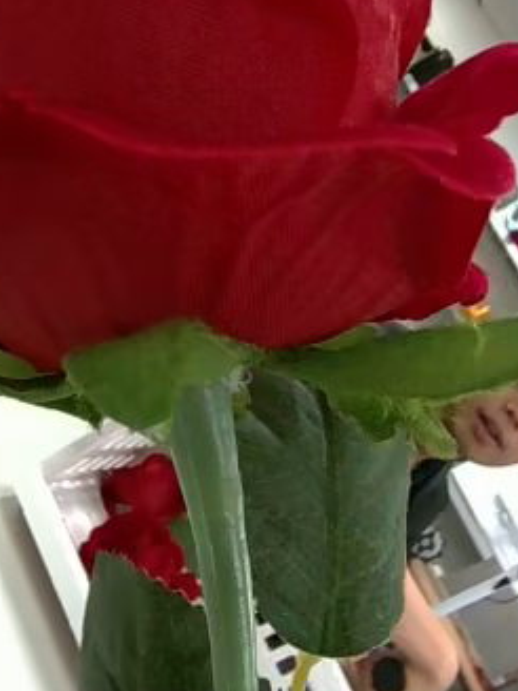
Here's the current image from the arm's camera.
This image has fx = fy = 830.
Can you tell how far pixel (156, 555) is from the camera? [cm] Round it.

63 cm

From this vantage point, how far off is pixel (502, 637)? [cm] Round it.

319 cm

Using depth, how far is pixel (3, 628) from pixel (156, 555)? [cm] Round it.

13 cm

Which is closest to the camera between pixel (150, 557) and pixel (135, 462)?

Pixel (150, 557)

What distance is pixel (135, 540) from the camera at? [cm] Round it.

64 cm

